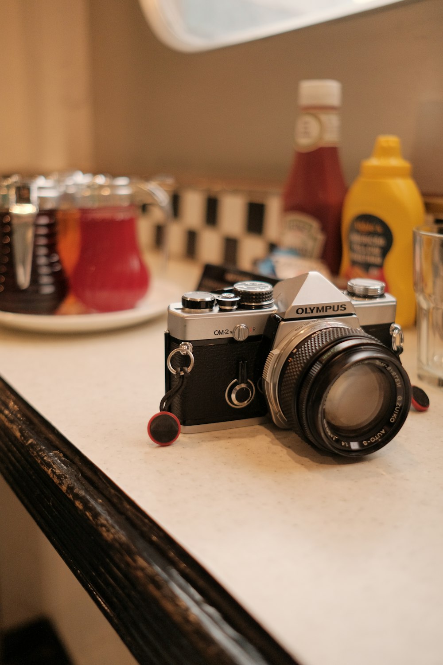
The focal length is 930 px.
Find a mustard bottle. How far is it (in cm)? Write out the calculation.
Pixel: (384, 224)
Edges: (378, 136), (402, 326)
Apparent span = √((402 − 378)² + (326 − 136)²) = 192 px
Actual span ≈ 13.5 cm
Depth = focal length × actual span / apparent span = 930 × 13.5 / 192 = 65.4 cm
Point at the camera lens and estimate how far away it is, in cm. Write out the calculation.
Pixel: (343, 390)
Edges: (284, 358), (401, 425)
Apparent span = √((401 − 284)² + (425 − 358)²) = 135 px
Actual span ≈ 6.9 cm
Depth = focal length × actual span / apparent span = 930 × 6.9 / 135 = 47.5 cm
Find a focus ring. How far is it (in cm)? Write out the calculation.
Pixel: (303, 364)
Edges: (281, 408), (331, 328)
Apparent span = √((331 − 281)² + (408 − 328)²) = 94 px
Actual span ≈ 4.9 cm
Depth = focal length × actual span / apparent span = 930 × 4.9 / 94 = 48.5 cm
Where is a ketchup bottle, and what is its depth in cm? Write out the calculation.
Pixel: (315, 177)
Edges: (312, 258), (320, 80)
Apparent span = √((320 − 312)² + (258 − 80)²) = 178 px
Actual span ≈ 13.4 cm
Depth = focal length × actual span / apparent span = 930 × 13.4 / 178 = 70.0 cm
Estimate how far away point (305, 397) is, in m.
0.468
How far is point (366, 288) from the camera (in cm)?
52.6
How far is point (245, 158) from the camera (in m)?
0.864
